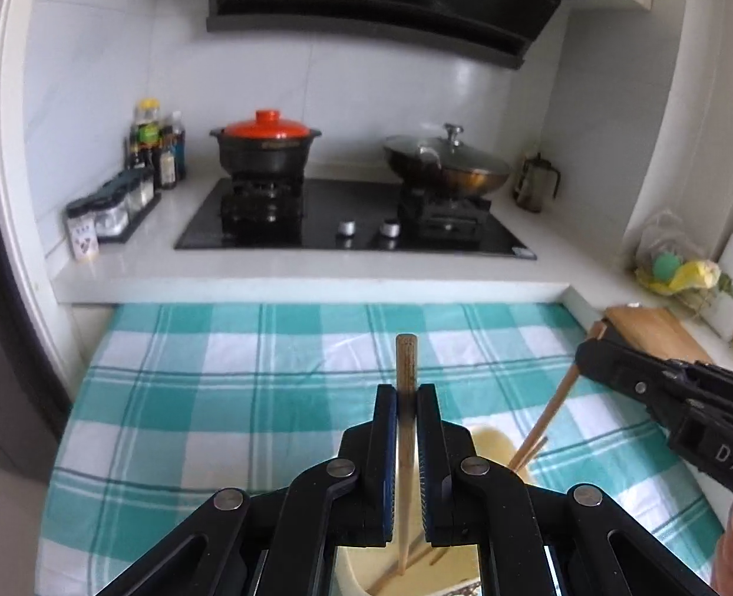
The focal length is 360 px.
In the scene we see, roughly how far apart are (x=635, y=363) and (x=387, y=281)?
0.49 meters

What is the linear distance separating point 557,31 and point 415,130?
0.63 m

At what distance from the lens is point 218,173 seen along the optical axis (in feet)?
3.25

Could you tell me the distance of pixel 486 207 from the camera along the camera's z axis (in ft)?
2.73

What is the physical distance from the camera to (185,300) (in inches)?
22.01

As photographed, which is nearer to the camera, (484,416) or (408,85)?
(484,416)

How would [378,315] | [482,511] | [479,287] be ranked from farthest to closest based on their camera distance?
1. [479,287]
2. [378,315]
3. [482,511]

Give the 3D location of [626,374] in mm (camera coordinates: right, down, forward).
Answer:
(109, 33, 123)

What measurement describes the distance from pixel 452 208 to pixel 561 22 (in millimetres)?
837

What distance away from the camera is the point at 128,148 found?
0.75m

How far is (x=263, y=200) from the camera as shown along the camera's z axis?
74.3cm

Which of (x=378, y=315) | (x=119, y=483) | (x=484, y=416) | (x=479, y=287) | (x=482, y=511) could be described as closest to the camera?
(x=482, y=511)

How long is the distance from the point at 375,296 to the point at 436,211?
313 mm

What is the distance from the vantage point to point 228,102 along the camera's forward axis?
88.3 centimetres

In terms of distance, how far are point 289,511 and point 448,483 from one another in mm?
35

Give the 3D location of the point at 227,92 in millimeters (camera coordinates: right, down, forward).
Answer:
(-410, -579, 867)

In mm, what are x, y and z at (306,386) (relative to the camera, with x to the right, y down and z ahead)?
(-80, 116, 470)

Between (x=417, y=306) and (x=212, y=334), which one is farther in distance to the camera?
(x=417, y=306)

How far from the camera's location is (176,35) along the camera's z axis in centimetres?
72.6

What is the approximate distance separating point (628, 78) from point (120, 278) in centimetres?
123.3

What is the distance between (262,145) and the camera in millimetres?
663

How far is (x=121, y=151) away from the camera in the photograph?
0.73 metres
